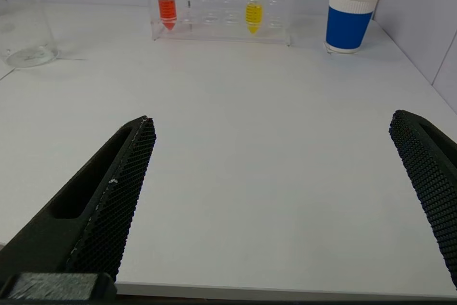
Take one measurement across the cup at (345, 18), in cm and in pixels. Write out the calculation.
True size ≈ 6.3 cm
Endpoints: (328, 17), (369, 20)
Size in pixels = sqrt((369 - 328)^2 + (20 - 17)^2) = 41 px
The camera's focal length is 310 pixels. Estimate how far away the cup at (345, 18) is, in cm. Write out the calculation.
Depth = focal length * true size / size in pixels = 310 * 6.3 / 41 = 47.6 cm
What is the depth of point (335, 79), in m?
0.448
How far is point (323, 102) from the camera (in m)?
0.398
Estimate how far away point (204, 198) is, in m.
0.268
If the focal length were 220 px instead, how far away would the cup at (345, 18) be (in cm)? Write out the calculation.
Depth = focal length * true size / size in pixels = 220 * 6.3 / 41 = 33.8 cm
